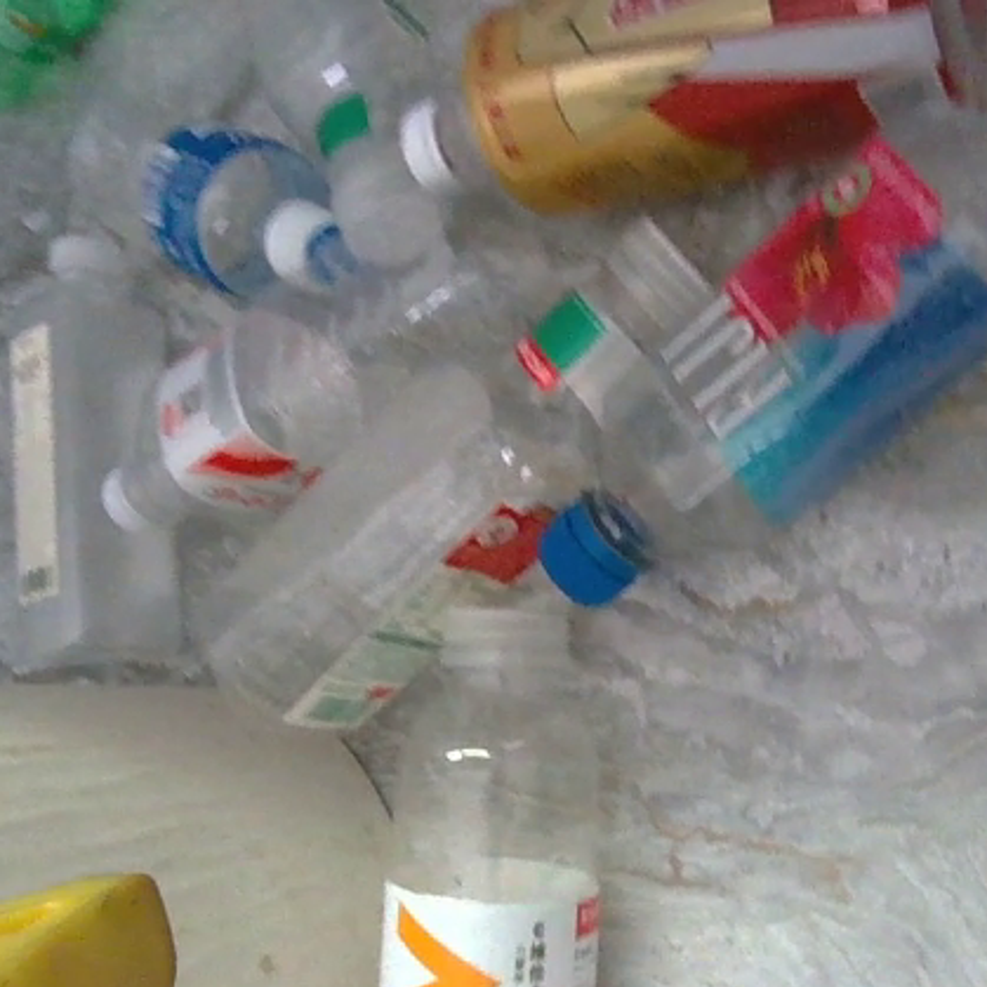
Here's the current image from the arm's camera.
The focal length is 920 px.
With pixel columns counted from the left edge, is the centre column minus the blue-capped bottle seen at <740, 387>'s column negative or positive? negative
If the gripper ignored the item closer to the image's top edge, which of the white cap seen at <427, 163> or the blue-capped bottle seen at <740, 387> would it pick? the blue-capped bottle
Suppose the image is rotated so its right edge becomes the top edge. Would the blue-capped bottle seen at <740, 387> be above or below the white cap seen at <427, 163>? above
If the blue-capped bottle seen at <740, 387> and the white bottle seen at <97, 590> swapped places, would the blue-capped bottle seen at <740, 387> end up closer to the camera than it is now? no
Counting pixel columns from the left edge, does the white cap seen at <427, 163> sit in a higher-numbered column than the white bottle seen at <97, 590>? yes
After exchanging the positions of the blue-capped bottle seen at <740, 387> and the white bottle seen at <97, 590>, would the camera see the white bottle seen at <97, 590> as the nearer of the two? yes
